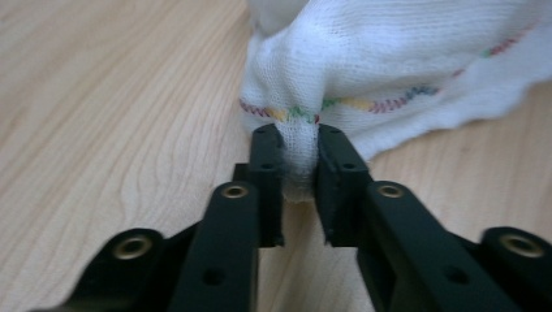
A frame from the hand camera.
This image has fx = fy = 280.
Along the viewing direction, how far away is the cloth at pixel x=296, y=152? Give it in millimetres. Roughly is fine.

97

Along the viewing direction, how far away is the spot at x=406, y=25? Give it in millimetres. Roughly is fine.

86

Along the viewing direction, how far away is the spot at x=383, y=120? Give it in millimetres. Roughly is fine.

111

Along the viewing direction, how far away is the spot at x=417, y=22? Give it in millimetres. Roughly is fine.

86

Along the viewing direction, how far away is the spot at x=25, y=43? Give it in millimetres. Roughly is fine.

160

Along the viewing direction, how far away is the spot at x=236, y=104? Give it in millimetres. Roughly is fine.

140

